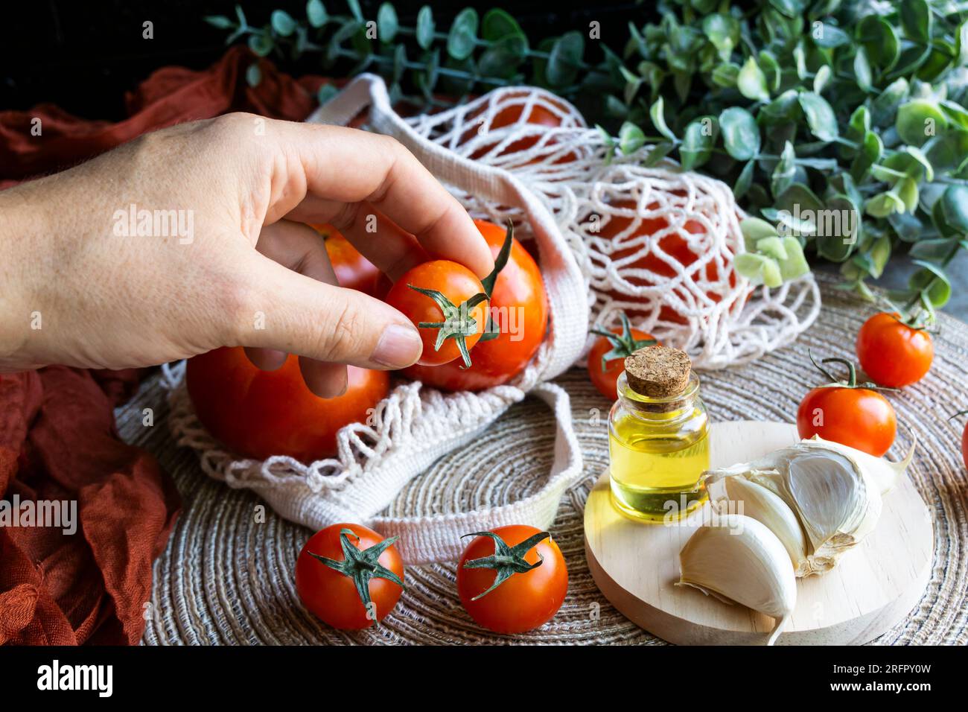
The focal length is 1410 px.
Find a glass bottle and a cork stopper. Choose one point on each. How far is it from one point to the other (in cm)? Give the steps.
Glass bottle: at (657, 451), depth ≈ 38.8 cm
Cork stopper: at (658, 371), depth ≈ 37.7 cm
Difference across the image ≈ 2.2 cm
Depth difference = 38.8 - 37.7 = 1.1 cm
Total distance = √(difference across the image² + depth difference²) = √(2.2² + 1.1²) = 2.5 cm
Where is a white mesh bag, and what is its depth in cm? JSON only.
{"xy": [576, 293], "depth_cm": 44.9}
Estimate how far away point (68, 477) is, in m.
0.418
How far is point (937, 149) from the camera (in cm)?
46.2
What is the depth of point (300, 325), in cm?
33.5
